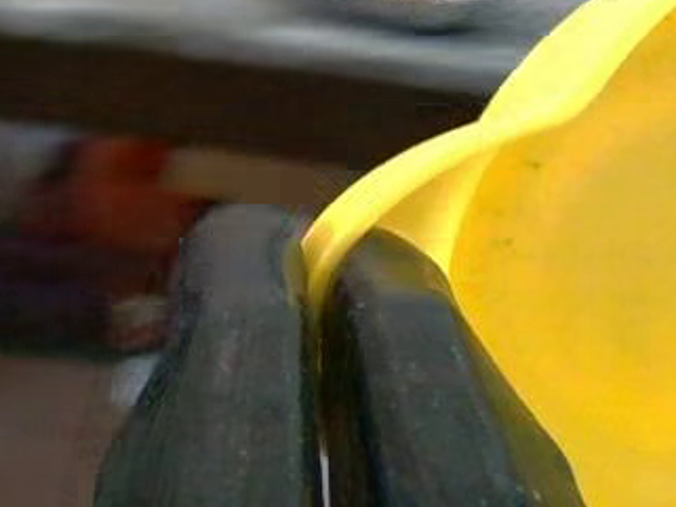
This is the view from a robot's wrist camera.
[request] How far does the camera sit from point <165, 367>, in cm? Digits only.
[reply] 7.0
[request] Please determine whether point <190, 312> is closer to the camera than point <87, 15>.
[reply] Yes.
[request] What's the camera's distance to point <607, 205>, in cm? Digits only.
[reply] 13.7
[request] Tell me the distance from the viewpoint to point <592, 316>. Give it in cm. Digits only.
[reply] 14.2
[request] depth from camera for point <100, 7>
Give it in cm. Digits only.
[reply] 48.4
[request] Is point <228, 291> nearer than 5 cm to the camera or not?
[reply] No.
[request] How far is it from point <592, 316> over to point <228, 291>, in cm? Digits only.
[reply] 8.3
